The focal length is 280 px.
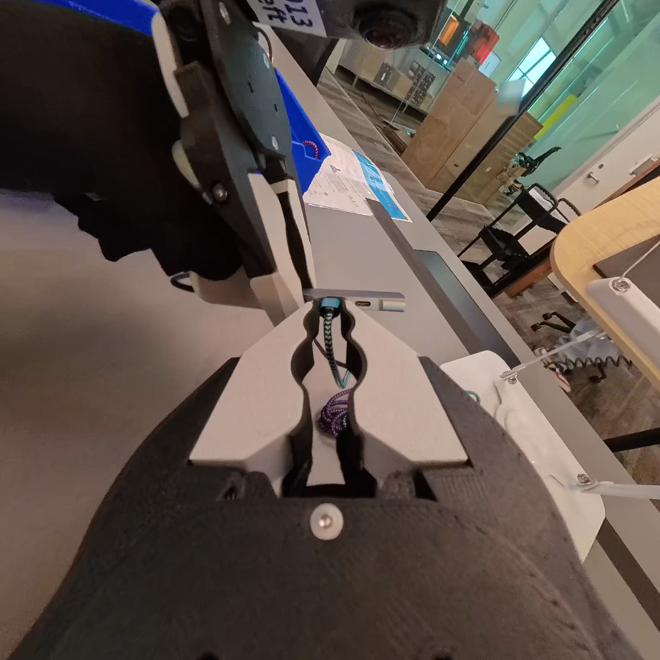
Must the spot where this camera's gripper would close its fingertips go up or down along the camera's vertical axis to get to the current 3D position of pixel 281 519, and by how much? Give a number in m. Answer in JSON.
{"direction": "down", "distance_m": 0.049}

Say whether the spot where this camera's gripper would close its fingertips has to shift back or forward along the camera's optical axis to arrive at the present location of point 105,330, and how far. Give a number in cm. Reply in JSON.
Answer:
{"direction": "forward", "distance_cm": 4.8}

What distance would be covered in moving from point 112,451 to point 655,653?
499mm

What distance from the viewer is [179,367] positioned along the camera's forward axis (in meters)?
0.209

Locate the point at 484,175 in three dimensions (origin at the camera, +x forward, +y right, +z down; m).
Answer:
(3.309, 1.842, -1.847)

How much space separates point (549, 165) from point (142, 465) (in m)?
5.516

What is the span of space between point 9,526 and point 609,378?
3.539 metres

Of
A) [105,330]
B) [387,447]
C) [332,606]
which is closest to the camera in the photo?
[332,606]

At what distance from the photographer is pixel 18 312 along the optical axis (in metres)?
0.183

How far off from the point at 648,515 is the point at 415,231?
1.802 ft

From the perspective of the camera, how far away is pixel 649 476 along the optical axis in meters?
1.843

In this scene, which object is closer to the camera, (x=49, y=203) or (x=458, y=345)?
(x=49, y=203)

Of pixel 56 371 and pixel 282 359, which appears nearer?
pixel 282 359

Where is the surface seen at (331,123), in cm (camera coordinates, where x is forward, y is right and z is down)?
(71.2, 0.3, -53.0)

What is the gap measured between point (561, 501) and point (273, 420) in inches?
15.66

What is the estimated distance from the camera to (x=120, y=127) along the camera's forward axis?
0.102 m

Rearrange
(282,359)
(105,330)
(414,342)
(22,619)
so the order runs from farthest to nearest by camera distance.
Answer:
(414,342), (105,330), (22,619), (282,359)

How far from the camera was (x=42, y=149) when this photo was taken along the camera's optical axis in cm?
9.8

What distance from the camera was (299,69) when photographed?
2.847 ft

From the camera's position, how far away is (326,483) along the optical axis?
0.210 meters

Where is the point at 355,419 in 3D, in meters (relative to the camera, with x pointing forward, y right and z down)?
(0.073, 0.007, 0.024)

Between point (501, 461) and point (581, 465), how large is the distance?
0.452 meters

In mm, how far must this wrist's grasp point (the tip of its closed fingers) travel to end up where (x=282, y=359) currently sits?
67

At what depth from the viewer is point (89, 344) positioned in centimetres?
19.1

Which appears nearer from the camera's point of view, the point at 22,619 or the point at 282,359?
the point at 282,359

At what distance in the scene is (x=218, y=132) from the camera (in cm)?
9.5

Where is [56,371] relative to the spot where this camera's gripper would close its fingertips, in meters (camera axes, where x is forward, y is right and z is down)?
(0.022, -0.172, 0.041)
